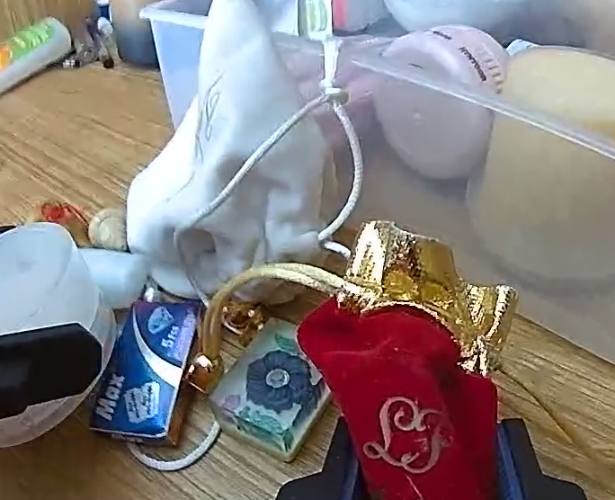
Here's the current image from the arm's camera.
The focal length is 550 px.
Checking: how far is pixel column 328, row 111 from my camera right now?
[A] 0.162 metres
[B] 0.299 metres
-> A
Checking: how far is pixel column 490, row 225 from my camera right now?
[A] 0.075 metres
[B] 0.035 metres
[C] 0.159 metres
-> C
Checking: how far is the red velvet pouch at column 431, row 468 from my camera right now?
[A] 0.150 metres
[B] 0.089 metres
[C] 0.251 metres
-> B
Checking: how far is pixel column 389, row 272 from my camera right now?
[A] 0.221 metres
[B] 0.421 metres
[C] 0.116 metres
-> C
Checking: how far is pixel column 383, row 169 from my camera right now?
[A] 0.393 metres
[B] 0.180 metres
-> B
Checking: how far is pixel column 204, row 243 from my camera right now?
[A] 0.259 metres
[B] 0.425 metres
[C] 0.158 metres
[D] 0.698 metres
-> C
